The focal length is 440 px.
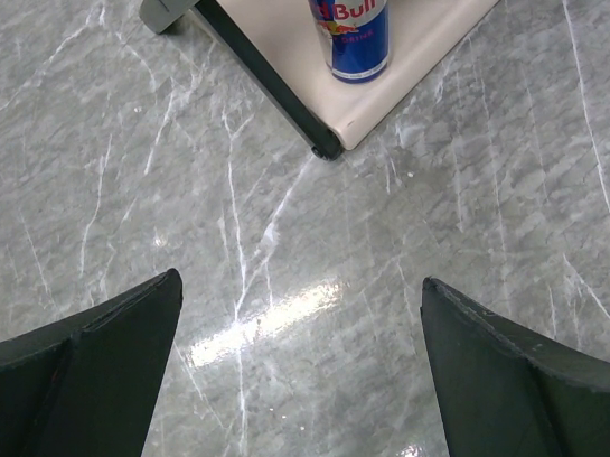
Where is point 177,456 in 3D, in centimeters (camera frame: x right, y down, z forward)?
(-9.6, 17.2, 32.8)

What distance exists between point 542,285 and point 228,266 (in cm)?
23.8

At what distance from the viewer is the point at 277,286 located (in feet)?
1.134

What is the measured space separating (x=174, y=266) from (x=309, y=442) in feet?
0.574

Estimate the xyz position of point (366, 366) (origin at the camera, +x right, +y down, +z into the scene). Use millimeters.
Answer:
(45, 101, 318)

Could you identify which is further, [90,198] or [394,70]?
[90,198]

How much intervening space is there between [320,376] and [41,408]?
0.866 ft

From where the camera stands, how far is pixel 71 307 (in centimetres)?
37.5

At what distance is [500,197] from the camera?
12.95 inches

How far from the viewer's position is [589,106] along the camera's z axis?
0.333 metres

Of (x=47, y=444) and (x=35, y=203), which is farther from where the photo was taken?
(x=35, y=203)

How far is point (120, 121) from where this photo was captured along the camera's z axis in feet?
1.352

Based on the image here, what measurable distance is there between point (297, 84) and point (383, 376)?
0.236 meters

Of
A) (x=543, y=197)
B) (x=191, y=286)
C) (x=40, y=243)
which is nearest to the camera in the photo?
(x=543, y=197)

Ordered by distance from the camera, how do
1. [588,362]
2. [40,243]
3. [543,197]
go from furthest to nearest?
[40,243]
[543,197]
[588,362]

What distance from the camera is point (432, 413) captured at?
30.2 cm

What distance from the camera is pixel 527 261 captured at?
1.031 feet

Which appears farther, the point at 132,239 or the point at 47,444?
the point at 132,239

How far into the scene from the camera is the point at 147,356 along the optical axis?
123mm

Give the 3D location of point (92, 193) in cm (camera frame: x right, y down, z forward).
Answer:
(-19.2, -3.2, 39.9)

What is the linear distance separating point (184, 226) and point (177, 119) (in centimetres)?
10.2

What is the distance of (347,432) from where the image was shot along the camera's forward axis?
31.0 cm

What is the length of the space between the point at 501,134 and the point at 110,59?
0.369 meters
